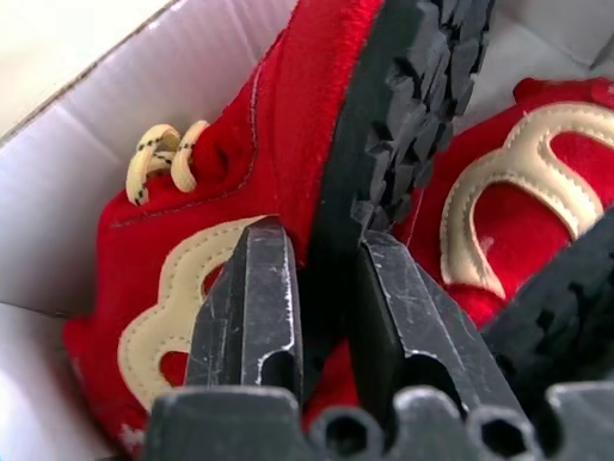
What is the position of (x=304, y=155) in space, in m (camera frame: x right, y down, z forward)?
(0.000, -0.012, 0.078)

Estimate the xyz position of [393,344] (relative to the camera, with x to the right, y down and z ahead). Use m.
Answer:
(0.012, 0.015, 0.065)

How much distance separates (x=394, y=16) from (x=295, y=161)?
1.09 inches

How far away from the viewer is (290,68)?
0.278 feet

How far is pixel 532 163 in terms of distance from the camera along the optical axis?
12.3cm

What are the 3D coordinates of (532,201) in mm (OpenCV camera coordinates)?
(55, -7, 117)

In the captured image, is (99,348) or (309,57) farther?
(99,348)

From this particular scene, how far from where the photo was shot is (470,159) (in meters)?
0.135

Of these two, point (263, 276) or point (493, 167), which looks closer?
point (263, 276)

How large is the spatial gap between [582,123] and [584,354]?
6.0cm

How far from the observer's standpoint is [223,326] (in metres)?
0.065

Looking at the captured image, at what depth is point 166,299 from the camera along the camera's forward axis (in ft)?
0.387

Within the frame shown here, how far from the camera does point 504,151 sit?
129 millimetres

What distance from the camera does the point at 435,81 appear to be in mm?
87

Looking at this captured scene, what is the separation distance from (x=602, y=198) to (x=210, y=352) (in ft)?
0.332

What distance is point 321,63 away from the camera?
7.6 centimetres

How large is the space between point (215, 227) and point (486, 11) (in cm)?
7.4

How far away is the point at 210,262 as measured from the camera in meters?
0.113

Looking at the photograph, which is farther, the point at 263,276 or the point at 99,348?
the point at 99,348

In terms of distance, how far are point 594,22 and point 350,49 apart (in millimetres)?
133

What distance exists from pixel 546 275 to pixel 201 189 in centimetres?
8.2
